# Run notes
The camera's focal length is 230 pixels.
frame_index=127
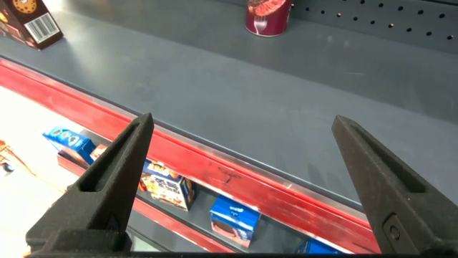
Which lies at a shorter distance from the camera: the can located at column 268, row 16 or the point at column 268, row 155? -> The point at column 268, row 155
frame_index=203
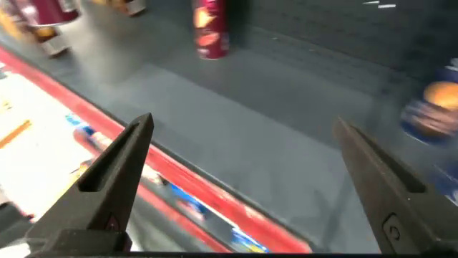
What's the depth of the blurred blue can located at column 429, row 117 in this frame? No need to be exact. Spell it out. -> Thirteen inches
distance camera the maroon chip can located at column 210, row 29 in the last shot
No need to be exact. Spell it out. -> Seventeen inches
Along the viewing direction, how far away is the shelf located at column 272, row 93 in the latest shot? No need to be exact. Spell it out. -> Fifteen inches
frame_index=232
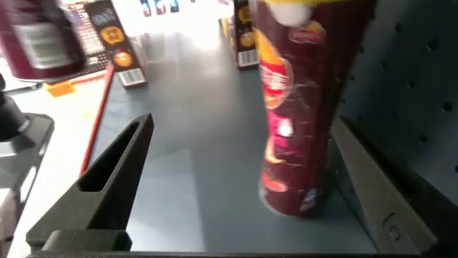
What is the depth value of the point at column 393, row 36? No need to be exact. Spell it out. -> Five inches
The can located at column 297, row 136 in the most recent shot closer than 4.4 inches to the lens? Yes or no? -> No
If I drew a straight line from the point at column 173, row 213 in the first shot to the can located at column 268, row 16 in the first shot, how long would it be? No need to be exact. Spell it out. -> Seventeen inches
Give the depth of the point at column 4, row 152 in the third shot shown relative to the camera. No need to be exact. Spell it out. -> Eighteen inches
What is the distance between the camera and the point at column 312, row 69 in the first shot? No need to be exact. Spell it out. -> Twelve inches
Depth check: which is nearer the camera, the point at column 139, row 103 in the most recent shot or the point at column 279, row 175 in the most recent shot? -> The point at column 279, row 175 in the most recent shot
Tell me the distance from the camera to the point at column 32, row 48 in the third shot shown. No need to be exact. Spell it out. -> Eight inches
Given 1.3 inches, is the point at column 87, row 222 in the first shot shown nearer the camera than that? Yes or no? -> No
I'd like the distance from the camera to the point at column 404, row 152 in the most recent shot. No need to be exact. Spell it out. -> Six inches
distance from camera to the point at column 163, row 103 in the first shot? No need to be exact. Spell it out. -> Eleven inches
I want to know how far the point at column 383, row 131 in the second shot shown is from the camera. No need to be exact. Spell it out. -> Thirteen inches
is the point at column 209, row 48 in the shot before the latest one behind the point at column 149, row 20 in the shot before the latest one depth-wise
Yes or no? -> No
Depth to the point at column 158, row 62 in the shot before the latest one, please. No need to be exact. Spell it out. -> Seventeen inches
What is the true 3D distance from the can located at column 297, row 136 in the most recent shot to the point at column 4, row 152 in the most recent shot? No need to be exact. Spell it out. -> Twenty-two inches
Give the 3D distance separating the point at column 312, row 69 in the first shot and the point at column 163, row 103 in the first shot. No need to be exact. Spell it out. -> Eight inches
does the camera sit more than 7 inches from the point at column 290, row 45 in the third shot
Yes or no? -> No
